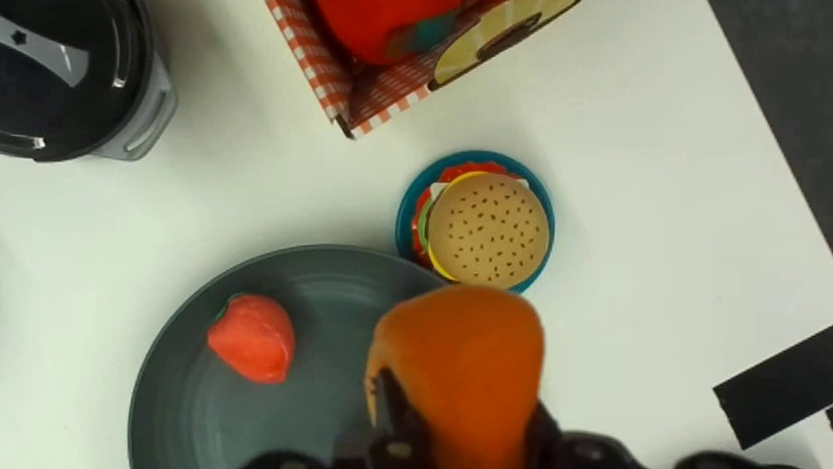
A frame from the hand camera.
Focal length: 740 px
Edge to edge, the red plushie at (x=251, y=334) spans 0.050 m.
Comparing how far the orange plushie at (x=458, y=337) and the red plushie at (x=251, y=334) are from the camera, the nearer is the orange plushie.
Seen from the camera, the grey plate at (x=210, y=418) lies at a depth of 0.493 m.
